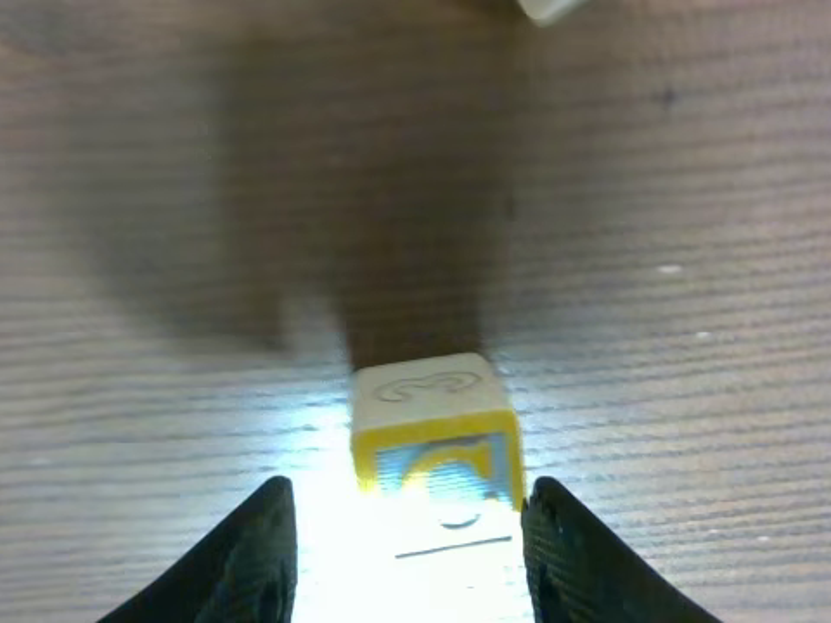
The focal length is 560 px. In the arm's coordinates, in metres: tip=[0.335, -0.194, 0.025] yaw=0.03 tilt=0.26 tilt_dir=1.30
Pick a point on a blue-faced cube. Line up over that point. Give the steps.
Blue-faced cube: pixel (433, 417)
Going straight down, the gripper lands at: (400, 510)
Error right in the image ≈ 0.005 m
Error up in the image ≈ 0.016 m
Image right, in the arm's axes = (cos(yaw), sin(yaw)) = (cos(0.03), sin(0.03)) = (1.000, 0.030)
Image up, in the arm's axes = (-sin(yaw), cos(yaw)) = (-0.030, 1.000)
Move = error right × image right + error up × image up = 0.005 × (1.000, 0.030) + 0.016 × (-0.030, 1.000) = (0.005, 0.016) m
Goal = tip + move = (0.335, -0.194) + (0.005, 0.016) = (0.340, -0.178) m
Distance to move = √(0.005² + 0.016²) = 0.017 m
Lined up before the move (within 0.02 m)? 0.017 < 0.02, so yes
